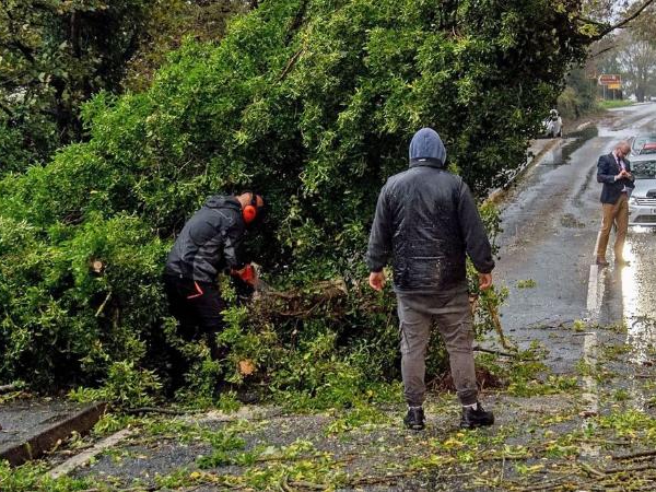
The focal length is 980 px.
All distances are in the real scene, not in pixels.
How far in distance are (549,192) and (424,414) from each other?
85.2ft

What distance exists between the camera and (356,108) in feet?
26.5

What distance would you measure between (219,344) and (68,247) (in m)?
1.43

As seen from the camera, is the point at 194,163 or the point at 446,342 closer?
the point at 446,342

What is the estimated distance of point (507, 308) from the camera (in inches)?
480

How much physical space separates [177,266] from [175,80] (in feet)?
6.35

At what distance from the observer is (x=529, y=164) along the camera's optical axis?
39.7m

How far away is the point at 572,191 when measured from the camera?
32046 mm

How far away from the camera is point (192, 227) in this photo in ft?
25.8

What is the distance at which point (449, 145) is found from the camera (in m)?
8.14

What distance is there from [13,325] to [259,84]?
9.58 ft

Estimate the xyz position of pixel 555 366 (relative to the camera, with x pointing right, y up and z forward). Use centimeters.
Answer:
(205, -108, 881)

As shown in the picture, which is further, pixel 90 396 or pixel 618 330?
pixel 618 330

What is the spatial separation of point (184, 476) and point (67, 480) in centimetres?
65

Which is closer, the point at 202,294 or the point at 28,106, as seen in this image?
the point at 202,294

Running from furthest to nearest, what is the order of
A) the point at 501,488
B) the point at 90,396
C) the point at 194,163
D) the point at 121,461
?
the point at 194,163 → the point at 90,396 → the point at 121,461 → the point at 501,488

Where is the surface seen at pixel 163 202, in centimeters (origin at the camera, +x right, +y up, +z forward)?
(-145, 38, 859)

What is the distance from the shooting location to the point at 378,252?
6.64 meters

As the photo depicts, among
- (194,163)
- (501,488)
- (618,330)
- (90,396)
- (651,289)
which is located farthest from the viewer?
(651,289)

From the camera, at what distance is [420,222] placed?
6463 millimetres

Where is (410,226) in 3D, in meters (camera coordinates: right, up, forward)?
(0.55, 0.13, 6.49)

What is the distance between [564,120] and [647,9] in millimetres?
33114

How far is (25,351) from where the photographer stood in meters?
7.57
